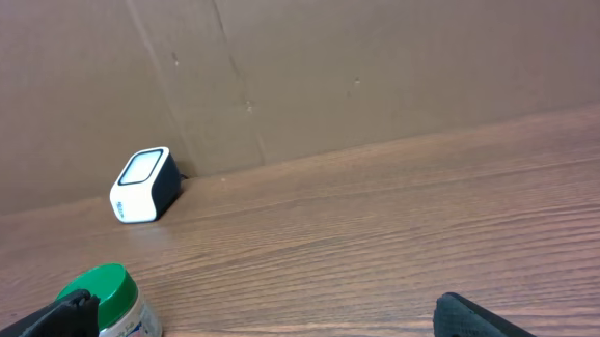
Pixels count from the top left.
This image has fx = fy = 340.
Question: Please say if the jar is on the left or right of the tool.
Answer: The jar is positioned to the gripper's left.

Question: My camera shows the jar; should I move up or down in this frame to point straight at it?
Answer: Aiming the end effector at the jar requires, in the camera image, a move down.

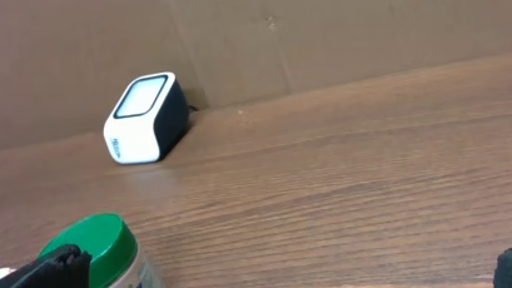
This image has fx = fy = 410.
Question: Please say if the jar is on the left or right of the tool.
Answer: The jar is positioned to the gripper's left.

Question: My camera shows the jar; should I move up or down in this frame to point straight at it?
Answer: Aiming the end effector at the jar requires, in the camera image, a move down.

